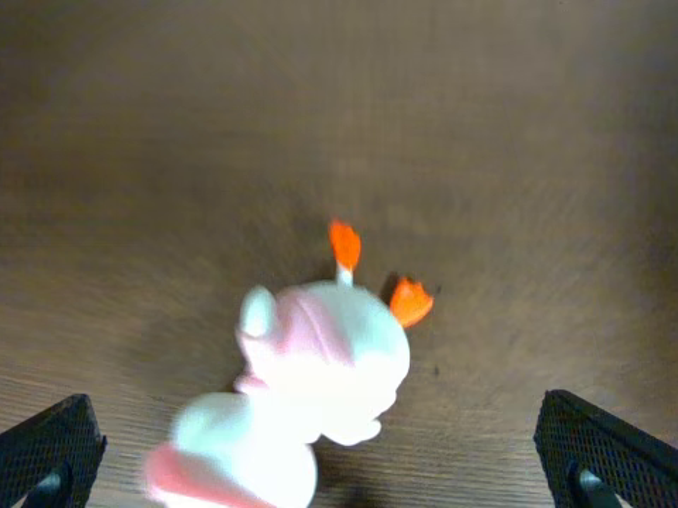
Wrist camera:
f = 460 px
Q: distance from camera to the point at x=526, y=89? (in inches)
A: The depth is 8.1 inches.
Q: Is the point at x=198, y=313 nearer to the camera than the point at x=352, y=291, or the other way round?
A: The point at x=352, y=291, I think.
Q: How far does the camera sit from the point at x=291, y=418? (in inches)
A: 5.9 inches from the camera.
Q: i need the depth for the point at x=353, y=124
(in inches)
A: The depth is 8.2 inches.
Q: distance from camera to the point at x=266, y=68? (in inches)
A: About 8.6 inches.
